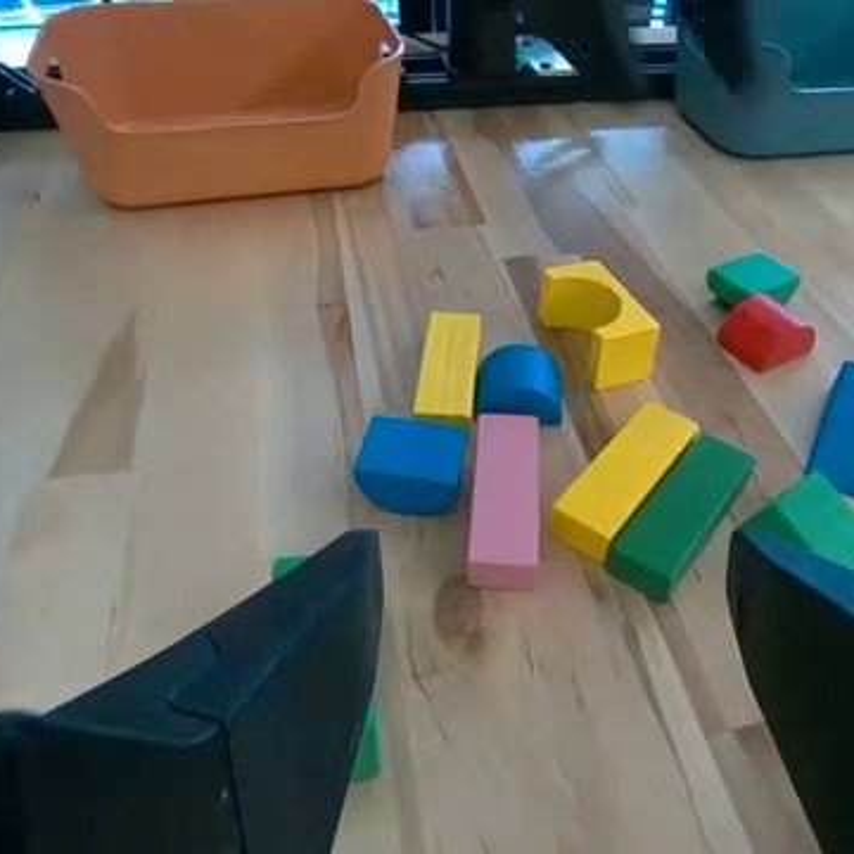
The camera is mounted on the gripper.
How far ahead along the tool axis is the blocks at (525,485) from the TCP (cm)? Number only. 16.6
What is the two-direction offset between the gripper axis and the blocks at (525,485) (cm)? right by 0.2 and down by 6.5
